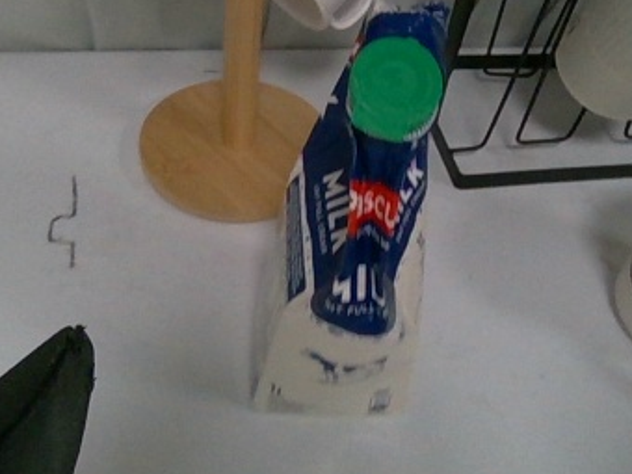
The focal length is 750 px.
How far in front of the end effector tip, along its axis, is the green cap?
14.1 cm
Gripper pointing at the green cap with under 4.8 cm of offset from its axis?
Yep
